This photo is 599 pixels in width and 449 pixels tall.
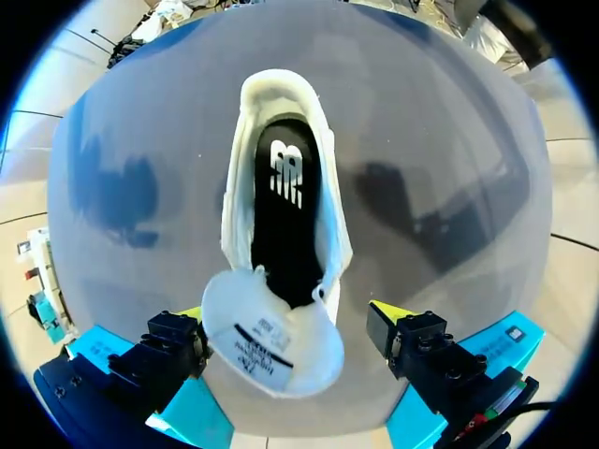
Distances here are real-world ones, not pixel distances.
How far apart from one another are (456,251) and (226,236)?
0.293 meters

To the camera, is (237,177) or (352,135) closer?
(237,177)

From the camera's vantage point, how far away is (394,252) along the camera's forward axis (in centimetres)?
22.0

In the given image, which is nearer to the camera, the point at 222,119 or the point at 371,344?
the point at 222,119

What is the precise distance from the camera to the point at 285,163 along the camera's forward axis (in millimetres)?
167

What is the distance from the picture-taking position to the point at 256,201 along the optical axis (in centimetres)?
17.7

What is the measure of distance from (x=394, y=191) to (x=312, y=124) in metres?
0.140

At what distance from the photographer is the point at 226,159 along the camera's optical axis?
0.684 ft

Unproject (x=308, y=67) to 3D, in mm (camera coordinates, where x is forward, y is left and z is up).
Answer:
(188, -13, 203)

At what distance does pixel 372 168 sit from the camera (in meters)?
0.207

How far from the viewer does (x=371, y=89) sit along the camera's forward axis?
190 millimetres

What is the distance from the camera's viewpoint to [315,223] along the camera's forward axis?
17.4 cm

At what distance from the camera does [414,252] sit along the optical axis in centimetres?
22.0

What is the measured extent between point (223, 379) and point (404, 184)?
0.420 metres

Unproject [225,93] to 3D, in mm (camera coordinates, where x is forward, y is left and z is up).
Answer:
(195, 92, 172)

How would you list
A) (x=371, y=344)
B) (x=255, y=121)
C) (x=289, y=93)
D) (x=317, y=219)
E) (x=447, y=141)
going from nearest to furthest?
(x=289, y=93) → (x=255, y=121) → (x=317, y=219) → (x=447, y=141) → (x=371, y=344)

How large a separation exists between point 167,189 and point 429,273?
0.369 m

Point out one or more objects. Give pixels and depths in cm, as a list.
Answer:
- black insole (285, 216): 17.7 cm
